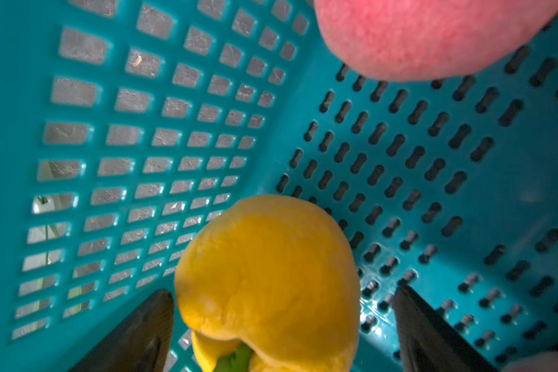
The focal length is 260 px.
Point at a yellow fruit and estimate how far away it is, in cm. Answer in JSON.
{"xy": [267, 288], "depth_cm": 7.8}
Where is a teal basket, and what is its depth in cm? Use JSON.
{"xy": [140, 90], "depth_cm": 7.1}
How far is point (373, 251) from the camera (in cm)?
12.5
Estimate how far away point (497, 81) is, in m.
0.097
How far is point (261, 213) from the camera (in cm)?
9.0
